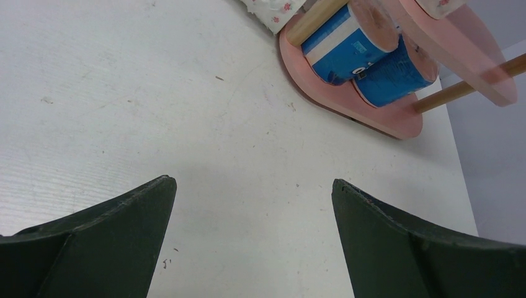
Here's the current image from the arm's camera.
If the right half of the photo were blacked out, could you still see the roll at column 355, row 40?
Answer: no
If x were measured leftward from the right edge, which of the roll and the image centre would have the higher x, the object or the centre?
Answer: the centre
